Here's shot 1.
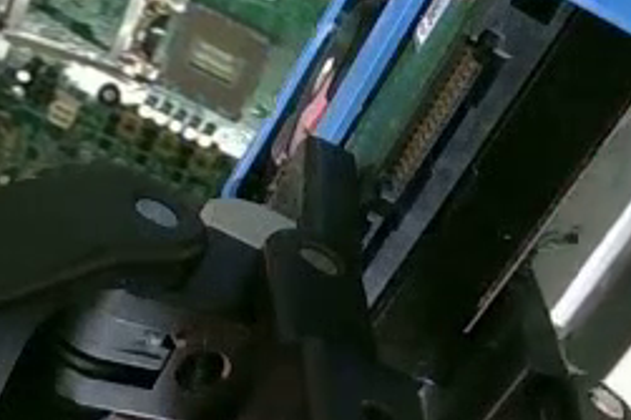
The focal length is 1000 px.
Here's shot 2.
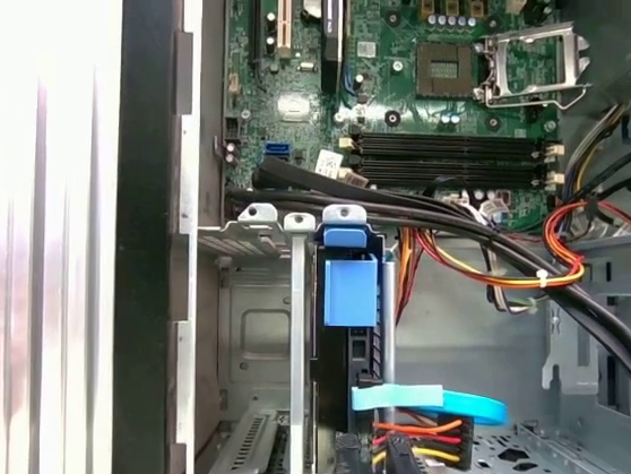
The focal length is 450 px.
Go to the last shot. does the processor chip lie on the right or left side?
Right
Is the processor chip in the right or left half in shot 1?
Left
